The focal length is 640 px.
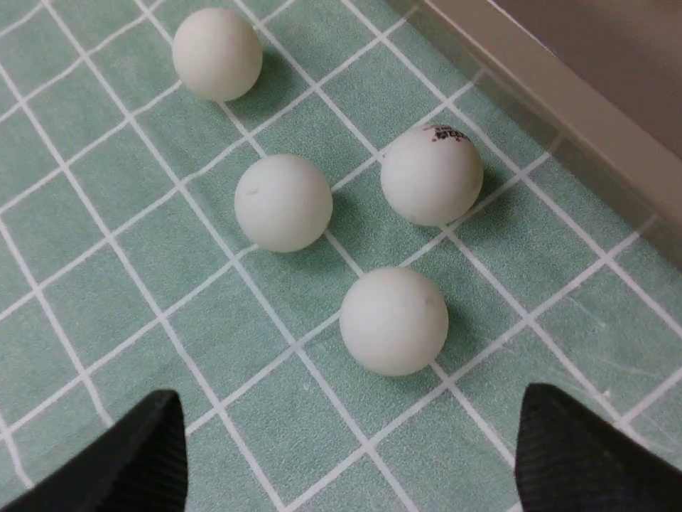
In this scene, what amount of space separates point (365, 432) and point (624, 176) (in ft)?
0.430

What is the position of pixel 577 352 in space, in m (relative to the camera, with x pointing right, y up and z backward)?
(0.089, -0.036, -0.246)

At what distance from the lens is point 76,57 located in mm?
330

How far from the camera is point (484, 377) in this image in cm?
24.6

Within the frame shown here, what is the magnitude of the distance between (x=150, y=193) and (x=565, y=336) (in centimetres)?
18.9

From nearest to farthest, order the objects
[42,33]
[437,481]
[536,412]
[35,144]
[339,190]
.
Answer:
[536,412] < [437,481] < [339,190] < [35,144] < [42,33]

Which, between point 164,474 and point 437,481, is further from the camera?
point 437,481

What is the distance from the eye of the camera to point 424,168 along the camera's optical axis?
23.7 centimetres

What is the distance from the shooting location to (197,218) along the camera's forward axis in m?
0.286

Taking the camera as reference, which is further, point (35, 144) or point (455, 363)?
point (35, 144)

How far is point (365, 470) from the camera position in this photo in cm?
23.9

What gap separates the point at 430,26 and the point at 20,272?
0.215m

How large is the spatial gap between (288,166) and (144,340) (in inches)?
3.79

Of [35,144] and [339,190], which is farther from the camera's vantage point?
[35,144]

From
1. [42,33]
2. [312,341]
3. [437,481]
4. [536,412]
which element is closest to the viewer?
[536,412]

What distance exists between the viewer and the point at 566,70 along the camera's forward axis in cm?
18.6

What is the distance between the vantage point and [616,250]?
25.8 cm

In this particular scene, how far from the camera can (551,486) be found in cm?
10.1

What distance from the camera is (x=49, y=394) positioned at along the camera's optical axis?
0.266 m

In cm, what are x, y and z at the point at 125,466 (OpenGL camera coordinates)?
(-3.0, -2.9, -8.9)

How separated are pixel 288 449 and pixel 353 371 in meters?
0.039

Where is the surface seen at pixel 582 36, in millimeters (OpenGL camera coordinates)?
(107, 97, -290)

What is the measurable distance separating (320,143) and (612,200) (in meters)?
0.124
